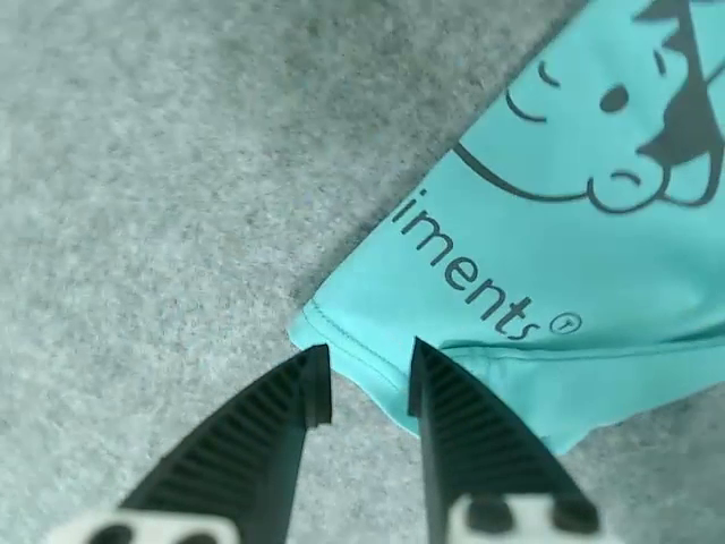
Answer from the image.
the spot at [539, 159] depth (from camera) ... 19.6 cm
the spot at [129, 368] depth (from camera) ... 24.6 cm
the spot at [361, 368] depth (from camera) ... 22.7 cm
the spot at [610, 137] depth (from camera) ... 19.0 cm
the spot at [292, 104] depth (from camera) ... 20.6 cm
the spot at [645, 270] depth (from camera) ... 20.2 cm
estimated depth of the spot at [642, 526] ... 22.6 cm
